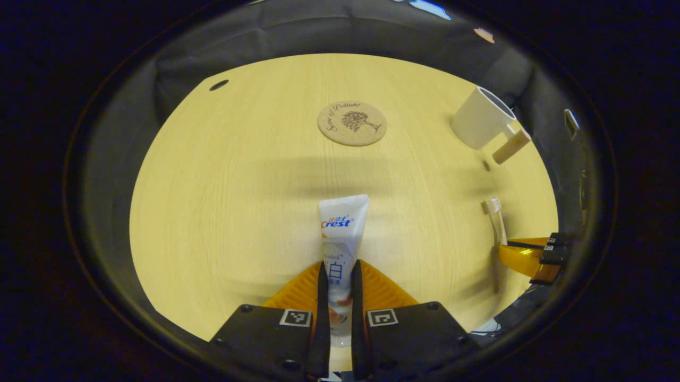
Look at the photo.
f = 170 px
The round cork coaster near x=351, y=122 closer than the pale wooden worktop near x=223, y=202? Write 1 for yes and 0 for no.
Answer:
0
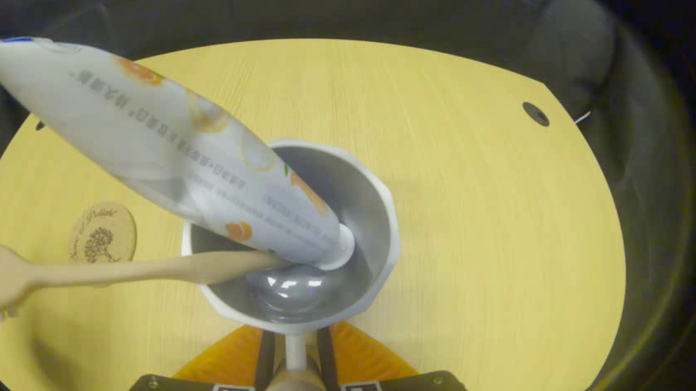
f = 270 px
The toothpaste near x=159, y=143 closer than the round coaster near x=101, y=233? Write 1 for yes and 0 for no.
Answer:
1
